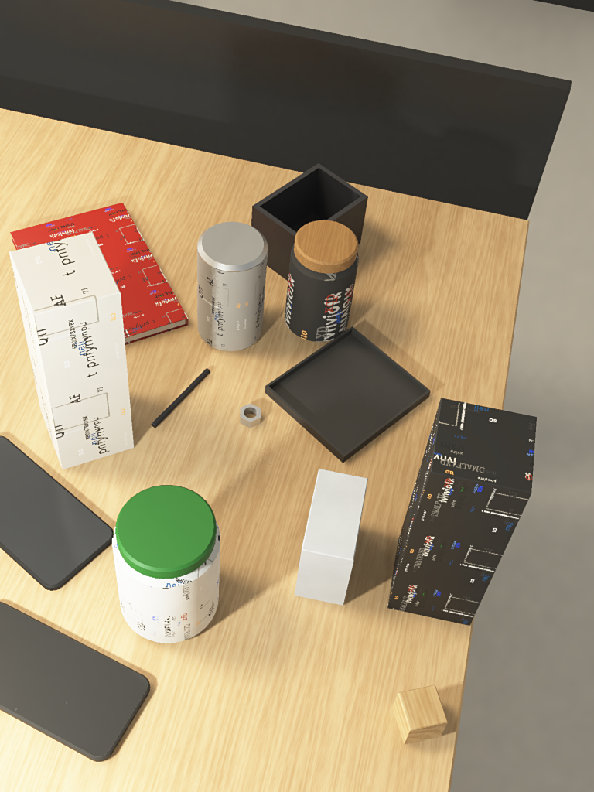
Relative to the camera, the spot at pixel [42, 587] sits at a depth of 88.2 cm.
The spot at pixel [293, 311] sits deeper in the scene than the box at [76, 346], by 21.2 cm.
Between the jar at [167, 563] and the spot at pixel [477, 740], the more distant from the lens is the spot at pixel [477, 740].
The depth at the spot at pixel [571, 236] is 226.7 cm.
The depth at the spot at pixel [353, 515] is 85.4 cm.
The camera sees the spot at pixel [128, 552] at a depth of 77.0 cm.
